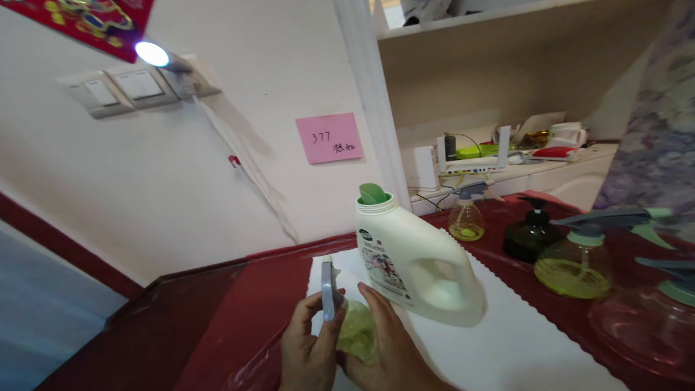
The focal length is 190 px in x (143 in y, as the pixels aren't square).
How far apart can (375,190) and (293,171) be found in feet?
0.959

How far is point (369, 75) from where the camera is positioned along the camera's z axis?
15.65 inches

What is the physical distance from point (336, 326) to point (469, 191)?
398 millimetres

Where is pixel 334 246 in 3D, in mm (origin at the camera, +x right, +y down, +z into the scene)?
(-40, 202, 565)

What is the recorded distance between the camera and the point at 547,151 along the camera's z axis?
2.094 ft

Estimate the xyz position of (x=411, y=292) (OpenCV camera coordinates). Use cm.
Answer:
(9.8, 19.5, 28.5)

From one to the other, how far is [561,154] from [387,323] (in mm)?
854

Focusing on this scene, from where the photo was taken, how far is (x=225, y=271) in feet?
1.862

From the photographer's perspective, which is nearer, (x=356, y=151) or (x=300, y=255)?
(x=356, y=151)

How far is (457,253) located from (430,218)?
35.8 cm

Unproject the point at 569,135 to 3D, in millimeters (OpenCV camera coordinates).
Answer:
(795, -282, 653)

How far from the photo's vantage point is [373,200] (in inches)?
10.31

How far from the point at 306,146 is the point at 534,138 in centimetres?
100.1

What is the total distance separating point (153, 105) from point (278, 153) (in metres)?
0.260

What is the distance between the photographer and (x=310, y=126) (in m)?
0.439

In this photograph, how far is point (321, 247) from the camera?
573 millimetres

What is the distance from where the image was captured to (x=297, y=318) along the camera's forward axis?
22.9 centimetres

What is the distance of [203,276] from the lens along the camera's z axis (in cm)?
56.2

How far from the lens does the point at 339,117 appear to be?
434 mm
